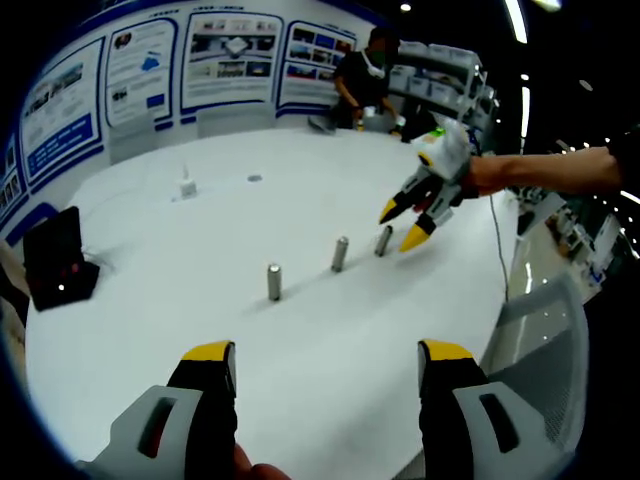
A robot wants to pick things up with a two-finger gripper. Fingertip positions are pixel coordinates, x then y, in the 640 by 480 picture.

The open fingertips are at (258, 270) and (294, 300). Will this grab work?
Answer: Yes

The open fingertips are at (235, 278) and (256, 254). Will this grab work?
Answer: No

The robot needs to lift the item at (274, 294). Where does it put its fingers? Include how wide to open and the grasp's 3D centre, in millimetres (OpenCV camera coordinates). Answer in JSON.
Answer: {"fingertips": [[264, 300], [283, 271]], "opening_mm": 48, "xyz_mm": [-57, 47, 241]}

